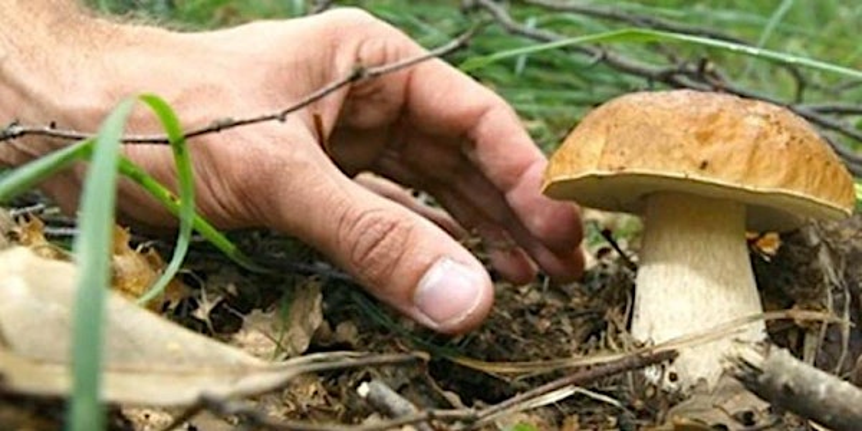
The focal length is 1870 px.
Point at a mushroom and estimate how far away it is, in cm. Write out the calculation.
Location: (698, 203)
Endpoints: (675, 91), (716, 381)
Apparent size = √((716 - 675)² + (381 - 91)²) = 293 px
Actual size ≈ 9.0 cm
Depth = focal length × actual size / apparent size = 1870 × 9.0 / 293 = 57.4 cm
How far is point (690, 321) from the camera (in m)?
0.59
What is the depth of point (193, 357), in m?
0.40
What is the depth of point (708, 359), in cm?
58.3
